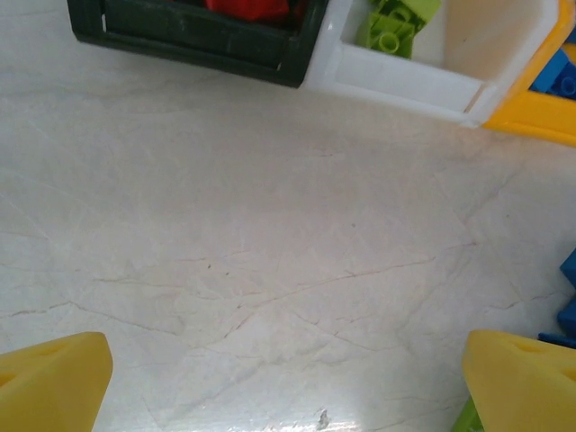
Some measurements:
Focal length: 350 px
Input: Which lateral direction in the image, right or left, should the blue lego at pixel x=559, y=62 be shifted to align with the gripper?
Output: Left.
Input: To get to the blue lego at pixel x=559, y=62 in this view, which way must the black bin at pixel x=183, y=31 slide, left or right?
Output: Right.
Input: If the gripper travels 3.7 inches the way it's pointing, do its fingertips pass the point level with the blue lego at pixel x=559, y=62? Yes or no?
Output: No.
